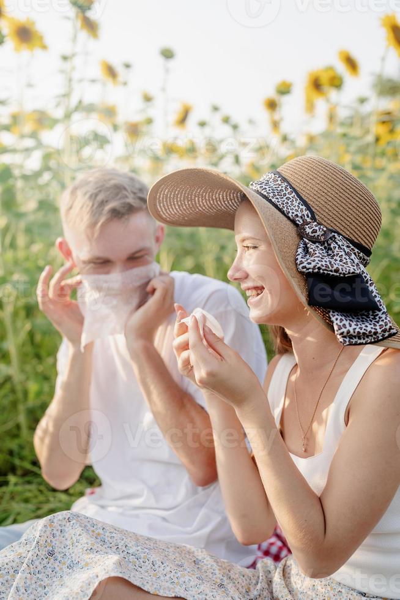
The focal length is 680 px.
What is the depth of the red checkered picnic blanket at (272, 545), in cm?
197.7
